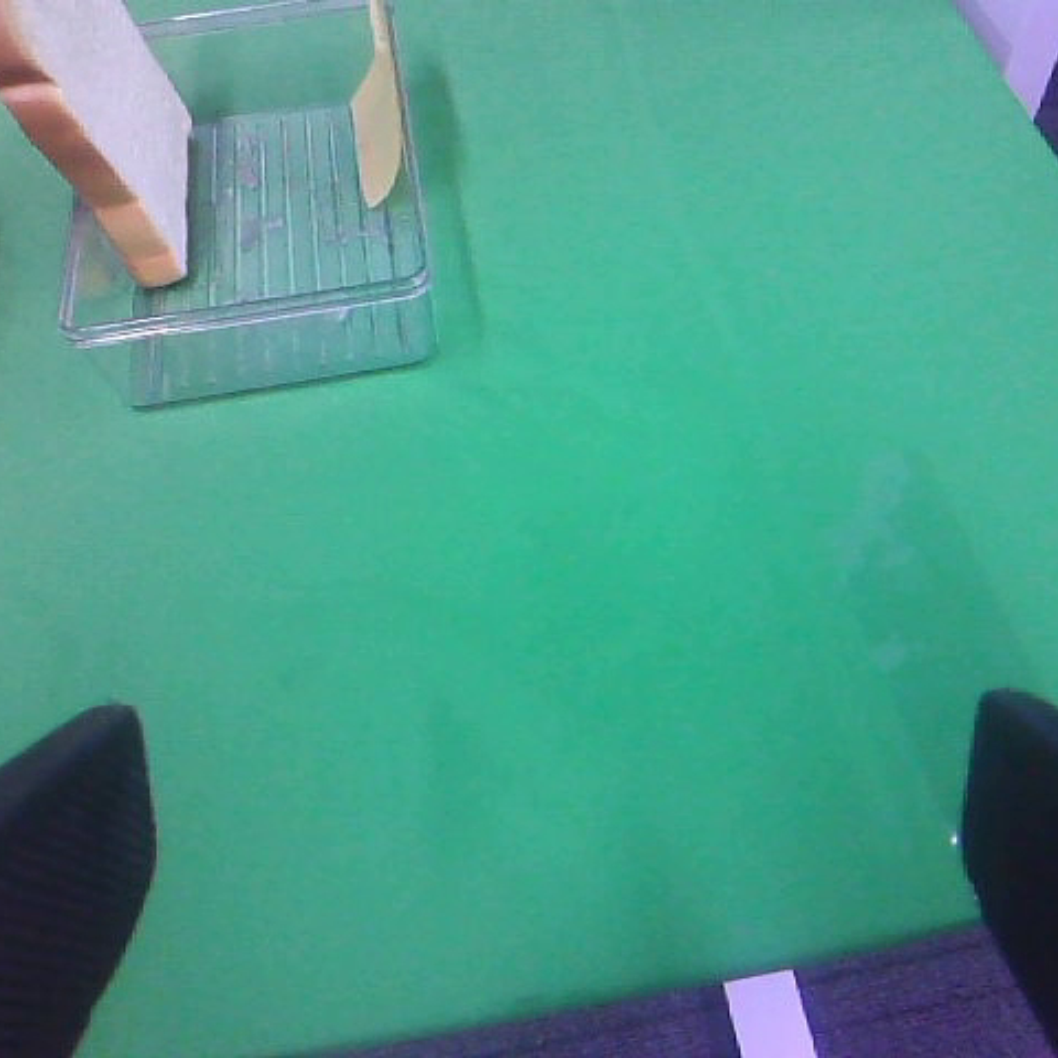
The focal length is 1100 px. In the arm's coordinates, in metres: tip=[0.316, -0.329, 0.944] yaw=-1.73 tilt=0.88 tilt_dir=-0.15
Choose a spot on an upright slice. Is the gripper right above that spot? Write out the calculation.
Upright slice: pixel (91, 113)
Spot straight below the gripper: (546, 979)
Gap right in the image ≈ -0.162 m
Gap up in the image ≈ 0.286 m
Image right, in the arm's axes = (cos(yaw), sin(yaw)) = (cos(-1.73), sin(-1.73)) = (-0.159, -0.987)
Image up, in the arm's axes = (-sin(yaw), cos(yaw)) = (0.987, -0.159)
Move = gap right × image right + gap up × image up = -0.162 × (-0.159, -0.987) + 0.286 × (0.987, -0.159) = (0.308, 0.114) m
Target = tip + move = (0.316, -0.329) + (0.308, 0.114) = (0.624, -0.215) m
Distance to move = √(0.308² + 0.114²) = 0.328 m
Lined up (within 0.02 m)? 0.328 ≥ 0.02, so no
